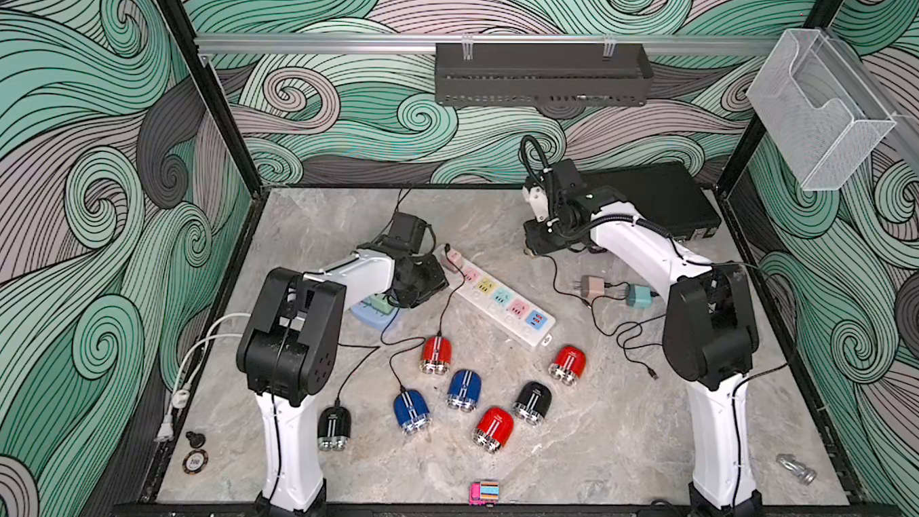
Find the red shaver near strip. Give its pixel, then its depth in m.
(437, 351), 0.919 m
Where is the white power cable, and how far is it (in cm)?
(179, 399), 91.7 cm
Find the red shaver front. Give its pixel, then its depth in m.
(496, 427), 0.829 m
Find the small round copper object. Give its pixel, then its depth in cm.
(195, 461), 82.1 cm
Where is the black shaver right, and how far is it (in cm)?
(532, 399), 86.0 cm
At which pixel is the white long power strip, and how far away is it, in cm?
(493, 302), 99.0 cm
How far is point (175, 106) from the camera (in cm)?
95.2
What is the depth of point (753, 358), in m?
0.586
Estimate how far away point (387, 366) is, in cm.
91.2
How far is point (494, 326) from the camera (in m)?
0.980
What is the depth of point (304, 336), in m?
0.539
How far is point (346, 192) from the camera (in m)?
1.223
